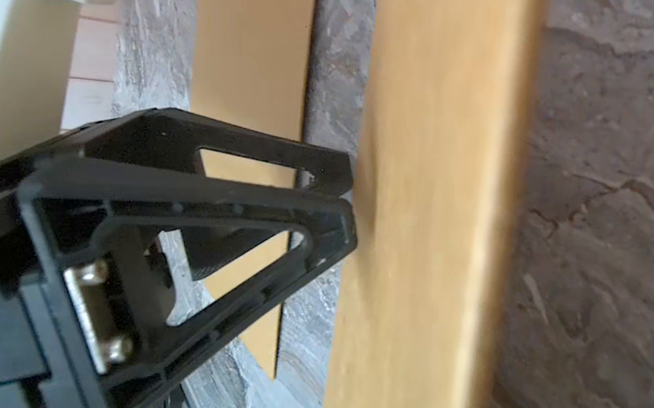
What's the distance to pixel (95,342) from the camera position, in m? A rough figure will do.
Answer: About 0.14 metres.
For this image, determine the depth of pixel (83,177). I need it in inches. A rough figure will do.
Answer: About 5 inches.
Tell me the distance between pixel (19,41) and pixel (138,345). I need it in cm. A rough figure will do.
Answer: Just about 8 centimetres.
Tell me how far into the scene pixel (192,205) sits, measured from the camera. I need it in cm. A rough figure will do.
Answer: 15 centimetres from the camera.
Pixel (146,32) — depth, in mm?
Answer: 528 millimetres.
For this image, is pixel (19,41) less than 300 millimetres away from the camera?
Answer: yes
